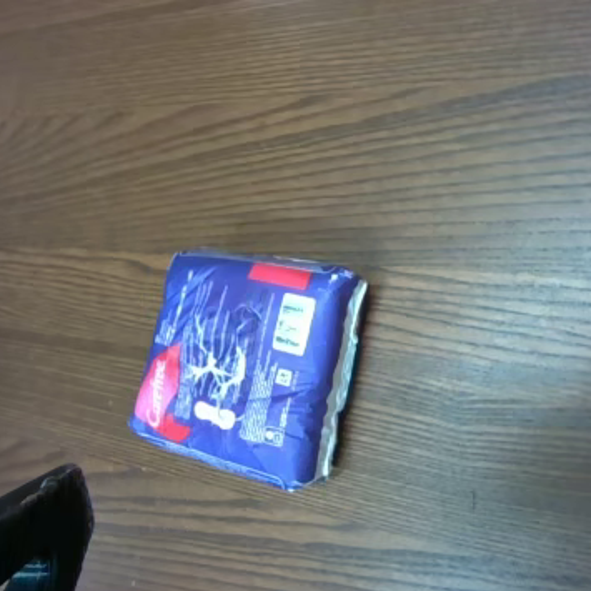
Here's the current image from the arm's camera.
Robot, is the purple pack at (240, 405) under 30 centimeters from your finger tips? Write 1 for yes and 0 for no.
1
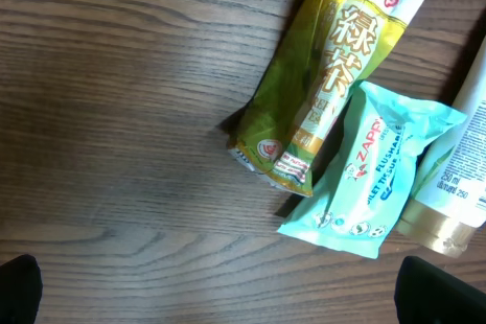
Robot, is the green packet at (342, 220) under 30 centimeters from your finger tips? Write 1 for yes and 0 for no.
1
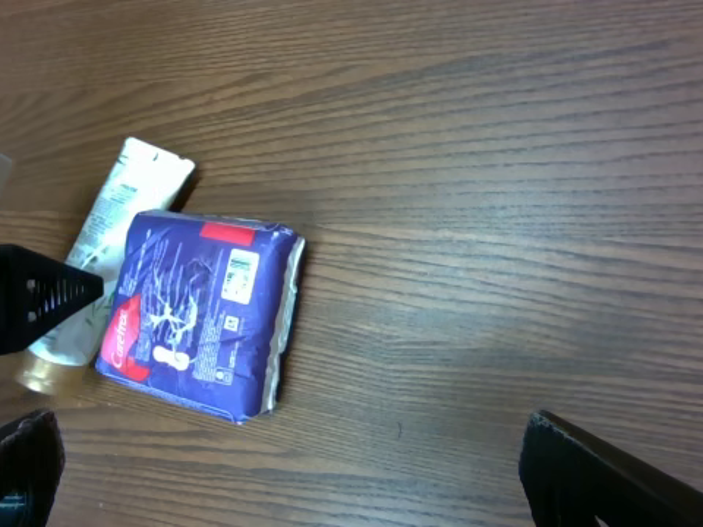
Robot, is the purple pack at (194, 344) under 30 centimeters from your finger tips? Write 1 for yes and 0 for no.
1
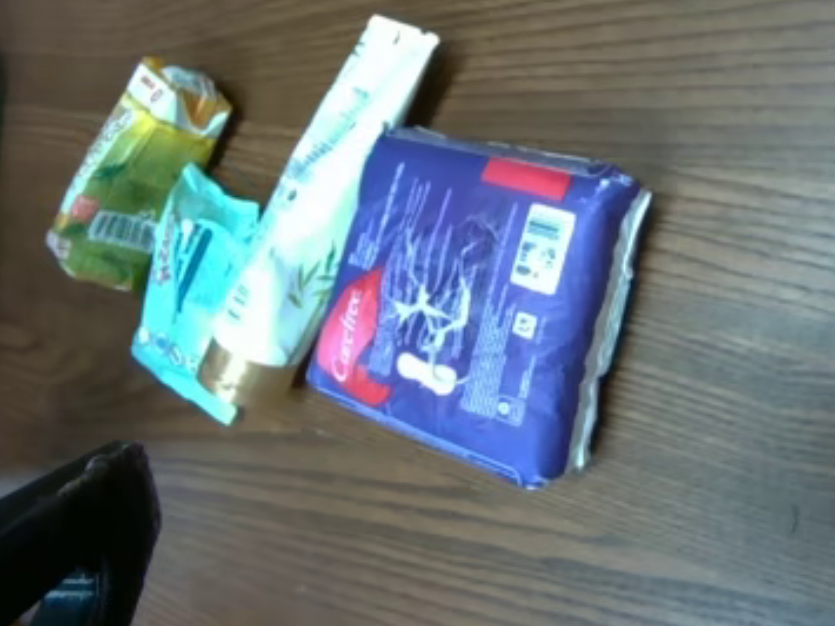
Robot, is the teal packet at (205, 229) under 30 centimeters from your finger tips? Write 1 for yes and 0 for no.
0
